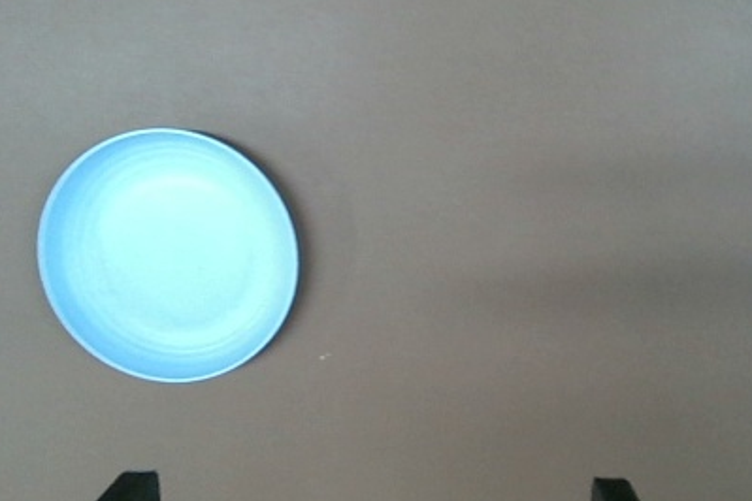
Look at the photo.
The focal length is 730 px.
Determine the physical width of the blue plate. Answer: Around 201 millimetres, I'd say.
